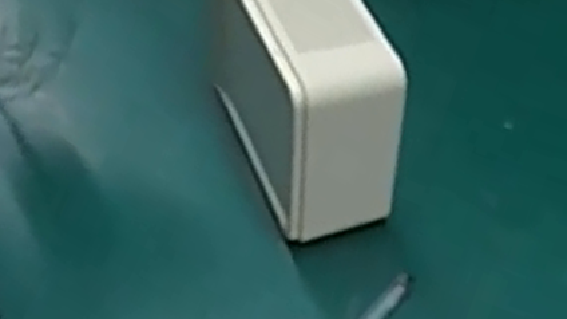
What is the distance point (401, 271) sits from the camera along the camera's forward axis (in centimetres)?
50.3

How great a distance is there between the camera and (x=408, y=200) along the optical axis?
530 millimetres

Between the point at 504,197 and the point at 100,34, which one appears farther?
the point at 100,34

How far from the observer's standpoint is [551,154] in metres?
0.557

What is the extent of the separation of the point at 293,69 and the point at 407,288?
0.392 feet

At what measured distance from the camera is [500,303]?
486 mm

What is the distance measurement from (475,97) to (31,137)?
25.4 centimetres

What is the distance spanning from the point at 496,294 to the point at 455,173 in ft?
0.254

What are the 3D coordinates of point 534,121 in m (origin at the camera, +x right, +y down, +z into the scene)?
(0.142, -0.022, 0.588)

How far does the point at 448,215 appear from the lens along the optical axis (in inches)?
20.60

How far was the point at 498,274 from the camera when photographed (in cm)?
49.7

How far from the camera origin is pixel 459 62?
0.637 m

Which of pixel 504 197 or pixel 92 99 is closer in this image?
pixel 504 197

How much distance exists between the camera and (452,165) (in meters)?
0.545

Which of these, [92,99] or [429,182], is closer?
[429,182]

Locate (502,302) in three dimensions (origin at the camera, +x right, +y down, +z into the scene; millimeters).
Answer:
(103, 67, 486)

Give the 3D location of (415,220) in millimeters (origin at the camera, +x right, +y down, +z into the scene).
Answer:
(66, 31, 522)

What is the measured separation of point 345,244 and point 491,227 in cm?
7.3

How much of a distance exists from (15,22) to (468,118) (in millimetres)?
290

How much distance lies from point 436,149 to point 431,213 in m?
0.045

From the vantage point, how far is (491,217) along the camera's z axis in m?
0.521
